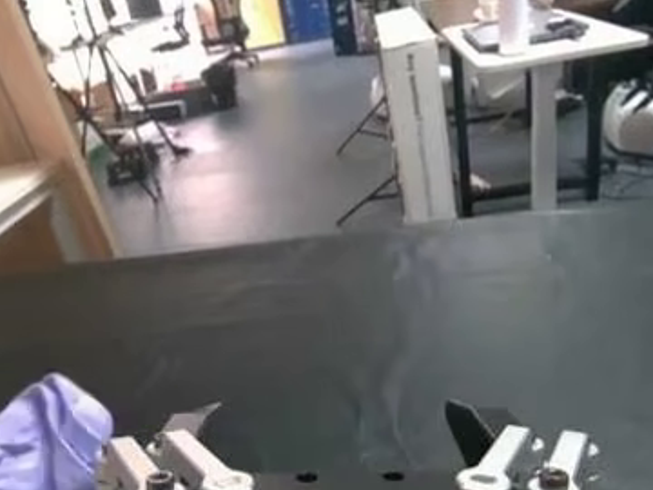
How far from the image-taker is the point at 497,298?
1.783 ft

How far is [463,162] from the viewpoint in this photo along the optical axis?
2.44 meters

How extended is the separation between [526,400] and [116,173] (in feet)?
12.96

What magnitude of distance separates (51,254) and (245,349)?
3.371ft

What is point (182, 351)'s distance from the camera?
1.830 ft

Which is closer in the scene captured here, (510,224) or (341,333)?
(341,333)

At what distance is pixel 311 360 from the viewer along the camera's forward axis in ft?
1.67

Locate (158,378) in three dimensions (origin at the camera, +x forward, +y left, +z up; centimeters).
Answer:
(52.6, 15.1, -12.0)

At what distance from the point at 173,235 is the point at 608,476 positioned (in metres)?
2.82

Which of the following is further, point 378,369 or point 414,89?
point 414,89

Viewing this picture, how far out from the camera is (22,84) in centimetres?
141.6

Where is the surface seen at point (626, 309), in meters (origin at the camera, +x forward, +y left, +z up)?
(0.495, -0.247, -0.053)

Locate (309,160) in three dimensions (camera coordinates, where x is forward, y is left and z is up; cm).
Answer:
(359.1, 10.6, 49.8)

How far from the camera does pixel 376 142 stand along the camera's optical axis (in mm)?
3635

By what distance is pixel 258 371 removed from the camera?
50.9 centimetres

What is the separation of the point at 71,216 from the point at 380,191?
5.774ft

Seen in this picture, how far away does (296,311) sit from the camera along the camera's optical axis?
584mm

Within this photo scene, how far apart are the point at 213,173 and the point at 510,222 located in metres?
3.22

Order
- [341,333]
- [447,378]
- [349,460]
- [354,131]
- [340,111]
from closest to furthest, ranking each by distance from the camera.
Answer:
[349,460] < [447,378] < [341,333] < [354,131] < [340,111]

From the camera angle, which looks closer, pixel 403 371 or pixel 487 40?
pixel 403 371

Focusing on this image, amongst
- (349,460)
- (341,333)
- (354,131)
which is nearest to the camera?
(349,460)

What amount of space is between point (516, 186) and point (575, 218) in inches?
79.00

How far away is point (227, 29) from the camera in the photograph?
18.635 ft
